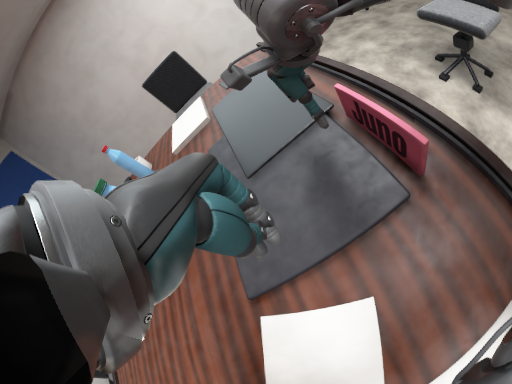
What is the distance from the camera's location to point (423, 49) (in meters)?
1.096

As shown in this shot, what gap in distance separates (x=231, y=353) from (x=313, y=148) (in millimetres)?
453

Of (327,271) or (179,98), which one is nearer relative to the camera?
(327,271)

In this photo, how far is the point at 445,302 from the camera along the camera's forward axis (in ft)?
0.563

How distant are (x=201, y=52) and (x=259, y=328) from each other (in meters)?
3.242

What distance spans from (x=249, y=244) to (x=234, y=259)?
12.88 inches

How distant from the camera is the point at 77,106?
2.202 meters

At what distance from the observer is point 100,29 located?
1635mm

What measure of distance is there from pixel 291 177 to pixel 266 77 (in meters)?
0.451

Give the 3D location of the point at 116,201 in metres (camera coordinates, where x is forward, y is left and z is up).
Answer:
(0.061, 0.049, -0.003)

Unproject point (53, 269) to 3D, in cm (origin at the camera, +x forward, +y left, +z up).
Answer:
(1.2, 1.9, -0.7)

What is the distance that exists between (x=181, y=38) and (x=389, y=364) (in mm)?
3396

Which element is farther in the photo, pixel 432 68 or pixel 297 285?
pixel 432 68

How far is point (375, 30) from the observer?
1.549 meters

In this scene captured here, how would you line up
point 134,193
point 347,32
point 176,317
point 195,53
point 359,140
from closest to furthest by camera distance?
point 134,193 < point 359,140 < point 176,317 < point 347,32 < point 195,53

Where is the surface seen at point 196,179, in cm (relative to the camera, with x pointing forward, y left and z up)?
(9.7, 2.9, 0.6)

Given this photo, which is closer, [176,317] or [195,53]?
[176,317]

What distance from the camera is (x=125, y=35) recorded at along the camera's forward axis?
187.4 centimetres

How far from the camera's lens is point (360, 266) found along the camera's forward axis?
27.8 centimetres

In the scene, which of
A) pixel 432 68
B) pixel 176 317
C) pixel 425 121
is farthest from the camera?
pixel 432 68

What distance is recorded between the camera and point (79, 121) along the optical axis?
7.769 ft

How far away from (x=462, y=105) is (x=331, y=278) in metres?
1.496

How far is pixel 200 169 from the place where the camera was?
106mm
